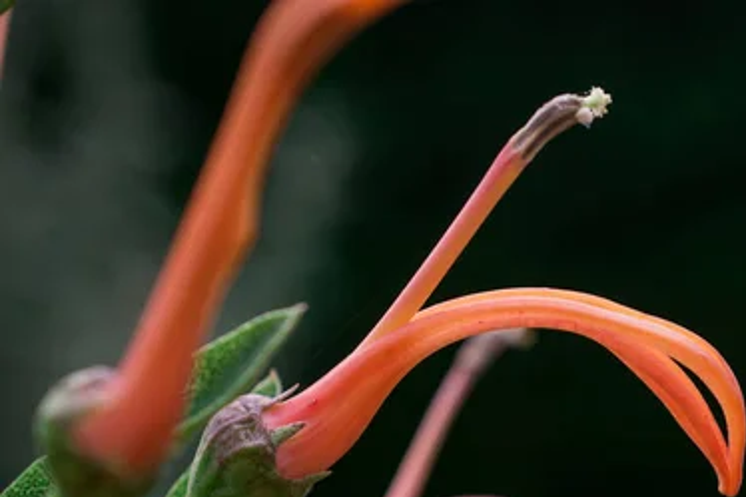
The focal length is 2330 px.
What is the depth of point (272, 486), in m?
0.126
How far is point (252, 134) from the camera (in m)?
0.099
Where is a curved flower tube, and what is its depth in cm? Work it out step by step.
Position in the image: (503, 310)
Opposite edges: (264, 414), (727, 366)
Size in pixels = √((727 - 264)² + (414 - 366)²) = 465 px
Real size ≈ 2.4 cm
Depth = focal length × real size / size in pixels = 2330 × 2.4 / 465 = 12.0 cm
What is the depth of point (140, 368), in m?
0.100
